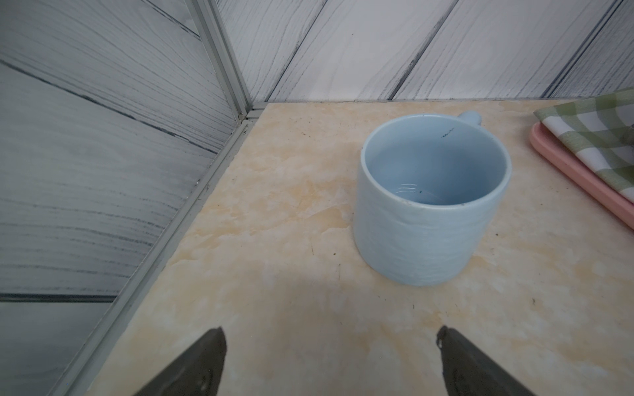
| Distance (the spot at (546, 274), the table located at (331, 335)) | 17.5 cm. |
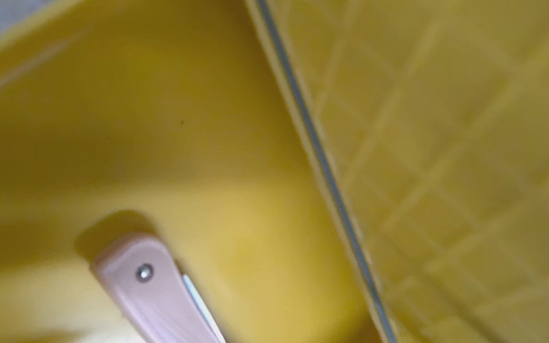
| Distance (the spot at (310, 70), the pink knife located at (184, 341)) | 10.2 cm. |
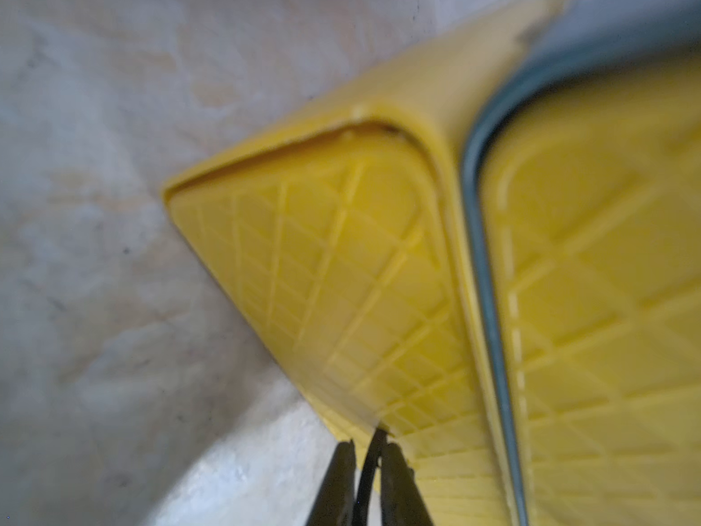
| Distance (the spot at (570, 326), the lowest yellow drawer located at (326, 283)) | 3.8 cm. |
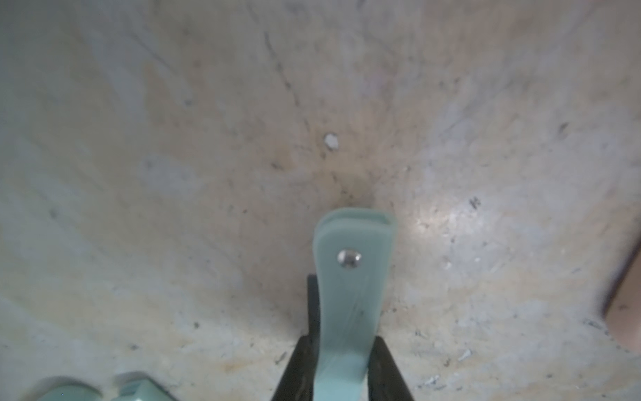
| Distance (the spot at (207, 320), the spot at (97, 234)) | 4.6 cm. |
